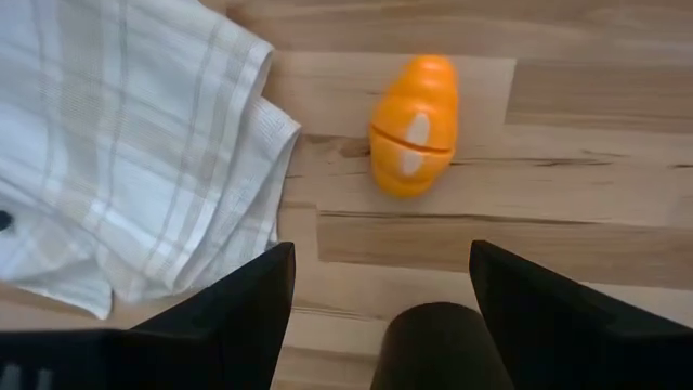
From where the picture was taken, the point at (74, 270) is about 26.3 centimeters away.
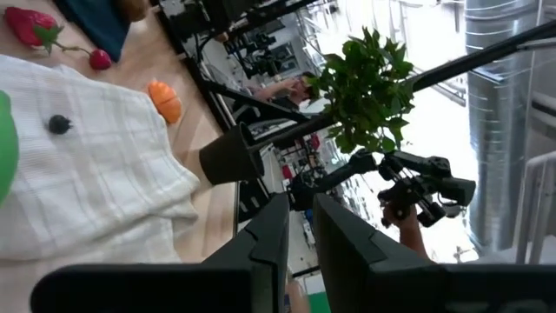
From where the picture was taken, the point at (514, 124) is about 237.8 centimeters away.
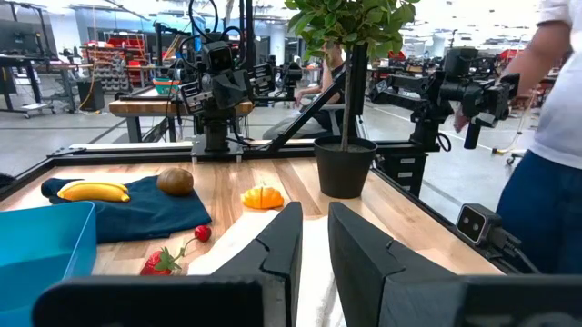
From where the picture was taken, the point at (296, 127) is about 74.9 centimeters away.
